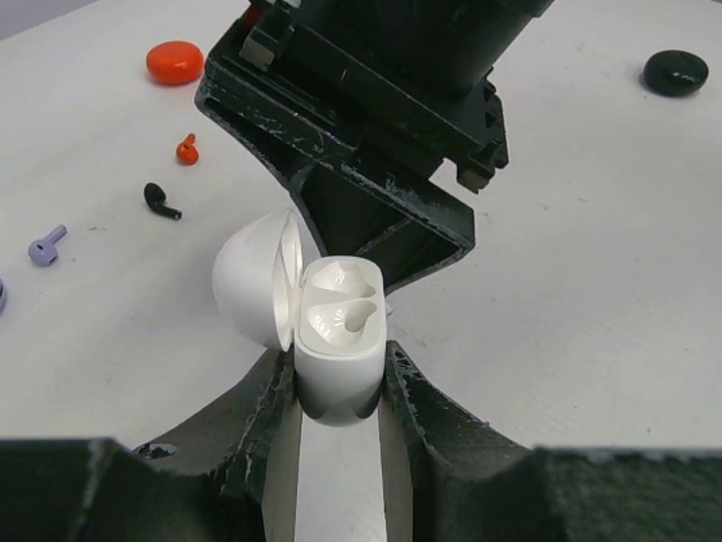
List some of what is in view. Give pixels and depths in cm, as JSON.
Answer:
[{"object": "black case", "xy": [672, 73], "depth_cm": 45.1}, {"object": "red earbud", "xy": [187, 151], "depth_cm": 38.6}, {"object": "bench", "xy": [609, 296], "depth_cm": 32.3}, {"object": "red case", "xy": [174, 63], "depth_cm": 44.5}, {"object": "charging case", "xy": [340, 366], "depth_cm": 11.1}]

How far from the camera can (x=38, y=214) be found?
0.354m

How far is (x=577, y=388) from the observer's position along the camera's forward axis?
11.15 inches

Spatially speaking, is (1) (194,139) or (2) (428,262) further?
(1) (194,139)

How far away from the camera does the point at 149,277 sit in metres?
0.322

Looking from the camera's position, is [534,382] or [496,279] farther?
[496,279]

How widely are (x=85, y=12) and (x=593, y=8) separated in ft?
1.725

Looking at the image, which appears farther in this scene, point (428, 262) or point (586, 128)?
point (586, 128)

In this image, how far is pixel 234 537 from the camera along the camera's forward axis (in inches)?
2.36

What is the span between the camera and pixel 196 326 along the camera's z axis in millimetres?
301

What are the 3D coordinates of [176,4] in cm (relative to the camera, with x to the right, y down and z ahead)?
(-19.4, -27.9, 55.1)

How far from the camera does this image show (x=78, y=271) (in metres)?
0.324

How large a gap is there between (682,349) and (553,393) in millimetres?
85

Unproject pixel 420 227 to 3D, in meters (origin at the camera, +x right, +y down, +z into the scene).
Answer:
(0.021, -0.015, 0.192)

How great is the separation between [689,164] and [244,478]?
43.9cm

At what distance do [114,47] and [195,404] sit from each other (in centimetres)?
38.9

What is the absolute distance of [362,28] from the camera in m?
0.161

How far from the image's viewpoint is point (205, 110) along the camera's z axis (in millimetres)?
158
